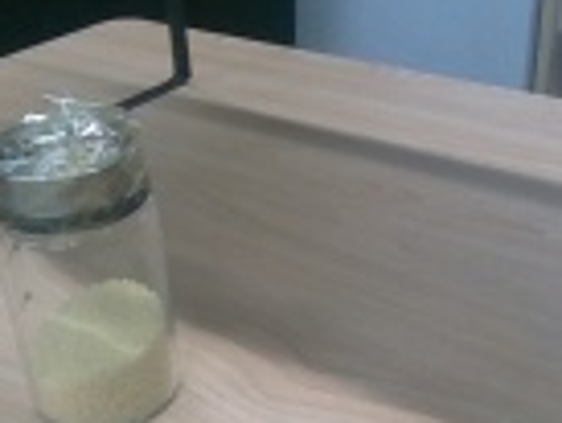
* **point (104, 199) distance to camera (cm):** 35.6
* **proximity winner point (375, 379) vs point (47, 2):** point (375, 379)
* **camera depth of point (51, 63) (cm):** 88.7
